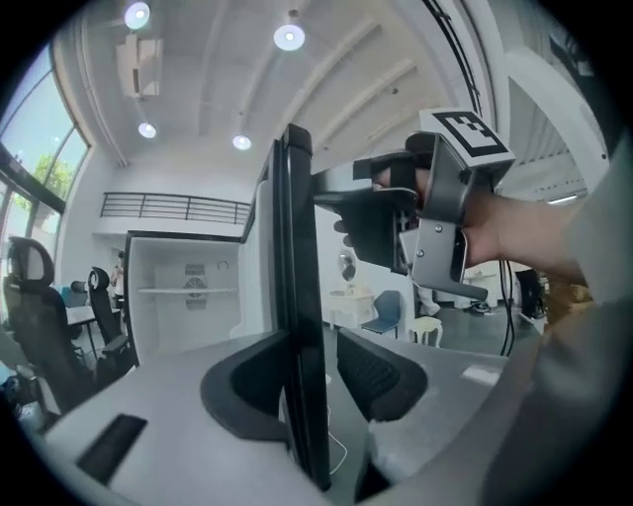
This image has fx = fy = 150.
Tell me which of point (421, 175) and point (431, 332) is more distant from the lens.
Point (431, 332)

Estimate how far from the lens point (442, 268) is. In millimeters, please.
88 mm

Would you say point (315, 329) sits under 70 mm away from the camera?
No

